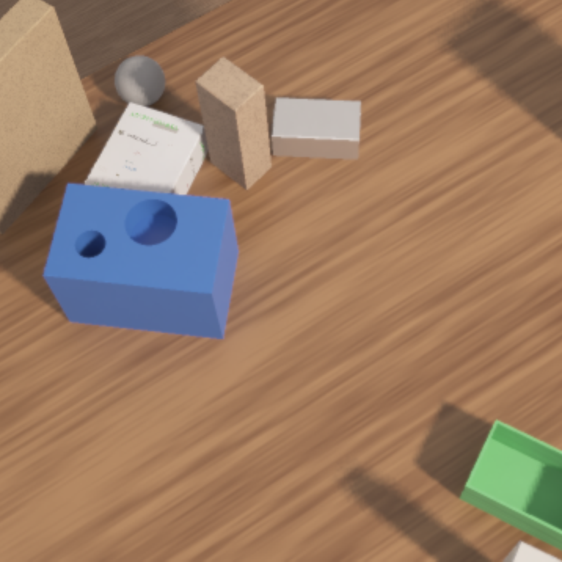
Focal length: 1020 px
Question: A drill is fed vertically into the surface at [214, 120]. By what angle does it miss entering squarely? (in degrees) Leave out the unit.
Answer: 90

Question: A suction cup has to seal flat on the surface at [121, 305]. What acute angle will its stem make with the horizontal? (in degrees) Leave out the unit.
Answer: 0

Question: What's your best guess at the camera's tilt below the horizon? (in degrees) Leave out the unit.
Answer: 65

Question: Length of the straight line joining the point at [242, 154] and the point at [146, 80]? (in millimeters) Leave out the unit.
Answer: 96

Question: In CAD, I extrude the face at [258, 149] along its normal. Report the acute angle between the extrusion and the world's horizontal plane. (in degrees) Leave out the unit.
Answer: 0

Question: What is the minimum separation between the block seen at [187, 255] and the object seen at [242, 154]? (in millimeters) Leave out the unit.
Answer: 45

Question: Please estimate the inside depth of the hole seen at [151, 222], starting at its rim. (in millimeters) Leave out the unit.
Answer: 19

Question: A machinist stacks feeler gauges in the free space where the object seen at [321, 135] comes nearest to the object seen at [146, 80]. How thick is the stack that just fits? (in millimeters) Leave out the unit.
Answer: 78

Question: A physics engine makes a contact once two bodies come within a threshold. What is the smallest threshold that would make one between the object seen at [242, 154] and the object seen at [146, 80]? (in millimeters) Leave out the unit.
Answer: 56

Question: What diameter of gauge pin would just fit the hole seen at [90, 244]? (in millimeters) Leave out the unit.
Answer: 18

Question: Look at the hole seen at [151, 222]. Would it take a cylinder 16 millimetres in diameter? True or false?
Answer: True

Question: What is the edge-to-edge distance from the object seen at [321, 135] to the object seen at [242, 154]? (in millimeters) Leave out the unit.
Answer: 7

